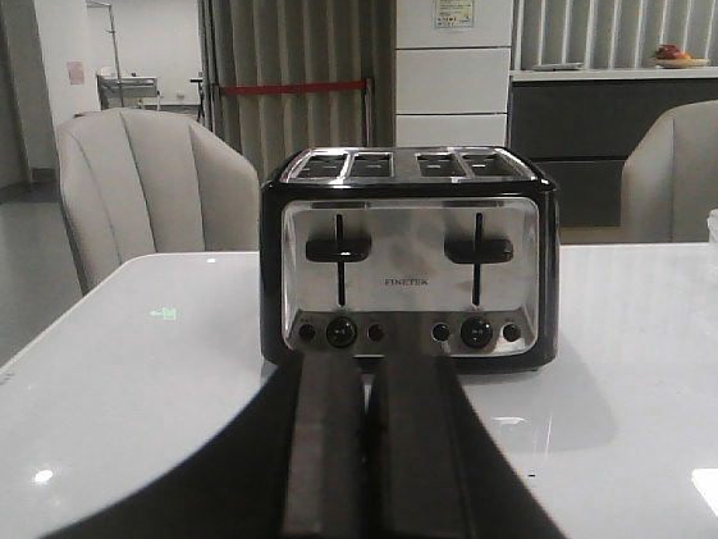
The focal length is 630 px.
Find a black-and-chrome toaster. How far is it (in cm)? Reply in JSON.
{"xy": [398, 250], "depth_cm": 52.3}
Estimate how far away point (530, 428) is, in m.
0.479
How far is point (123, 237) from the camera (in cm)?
145.8
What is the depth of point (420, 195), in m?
0.509
